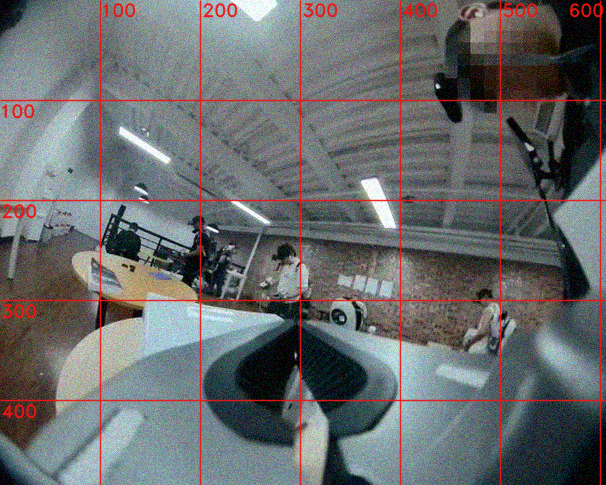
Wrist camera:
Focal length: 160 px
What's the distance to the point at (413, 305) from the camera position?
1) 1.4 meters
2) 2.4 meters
2
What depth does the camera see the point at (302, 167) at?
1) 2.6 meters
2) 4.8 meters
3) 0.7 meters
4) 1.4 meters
1
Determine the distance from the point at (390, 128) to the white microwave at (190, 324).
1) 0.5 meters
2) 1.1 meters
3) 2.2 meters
3
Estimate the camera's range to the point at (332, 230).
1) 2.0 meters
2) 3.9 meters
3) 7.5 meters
2
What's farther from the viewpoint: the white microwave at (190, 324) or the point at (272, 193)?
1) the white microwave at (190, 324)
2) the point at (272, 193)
2
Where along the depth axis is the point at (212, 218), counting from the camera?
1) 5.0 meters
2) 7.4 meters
1
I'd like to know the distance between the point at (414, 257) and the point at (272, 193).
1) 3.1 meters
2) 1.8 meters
1
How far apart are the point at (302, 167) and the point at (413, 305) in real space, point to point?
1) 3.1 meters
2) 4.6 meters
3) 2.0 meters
1
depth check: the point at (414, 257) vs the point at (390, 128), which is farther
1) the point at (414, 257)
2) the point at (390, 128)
1
